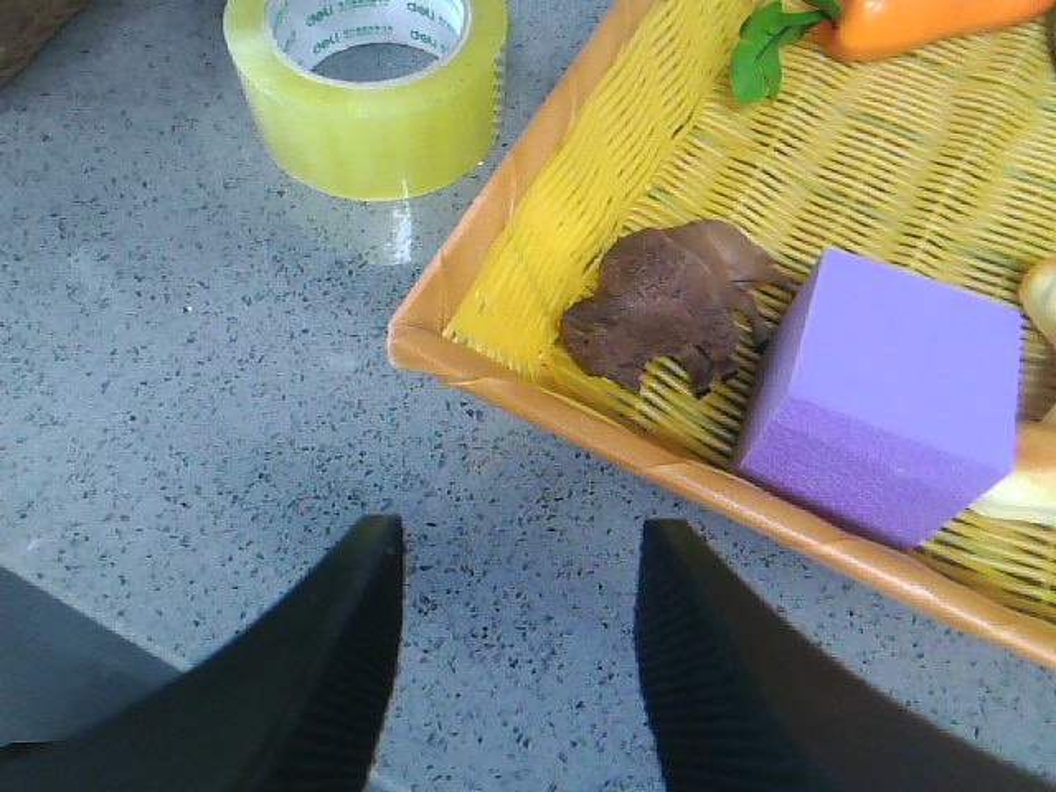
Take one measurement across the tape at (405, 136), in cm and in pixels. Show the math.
Real size: about 9.9 cm
Opposite edges: (246, 99), (502, 99)
Size in pixels = 502 - 246 = 256 px
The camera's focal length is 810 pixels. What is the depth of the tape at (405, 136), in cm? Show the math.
Distance = focal length * real size / size in pixels = 810 * 9.9 / 256 = 31.3 cm
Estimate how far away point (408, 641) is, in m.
0.258
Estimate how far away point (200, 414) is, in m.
0.292
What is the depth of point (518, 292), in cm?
25.9
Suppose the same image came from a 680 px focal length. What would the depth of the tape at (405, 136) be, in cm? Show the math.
Distance = focal length * real size / size in pixels = 680 * 9.9 / 256 = 26.3 cm
